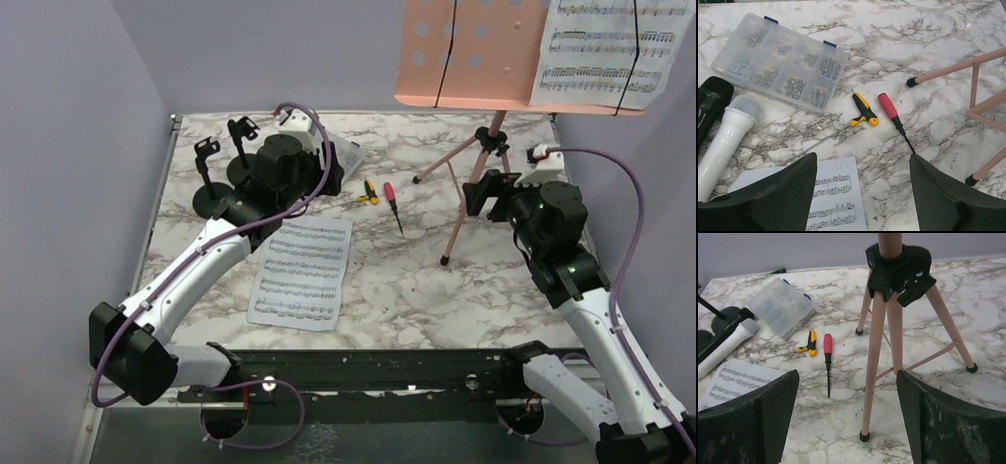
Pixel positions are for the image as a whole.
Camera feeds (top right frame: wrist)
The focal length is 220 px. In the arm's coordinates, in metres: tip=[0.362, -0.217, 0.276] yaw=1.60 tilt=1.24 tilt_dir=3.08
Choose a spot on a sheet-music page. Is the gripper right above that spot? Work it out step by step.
Sheet-music page: pixel (833, 217)
Going straight down, the gripper lands at: (831, 190)
Gap right in the image: about 0.006 m
Gap up in the image: about -0.045 m
Image right, in the arm's axes = (cos(yaw), sin(yaw)) = (cos(1.60), sin(1.60)) = (-0.029, 1.000)
Image up, in the arm's axes = (-sin(yaw), cos(yaw)) = (-1.000, -0.029)
Move = gap right * image right + gap up * image up = 0.006 * (-0.029, 1.000) + (-0.045) * (-1.000, -0.029) = (0.045, 0.007) m
New position = tip + move = (0.362, -0.217) + (0.045, 0.007) = (0.407, -0.210) m
Distance to move = sqrt(0.045^2 + 0.007^2) = 0.046 m
Lined up (within 0.02 m)? 0.046 >= 0.02, so no
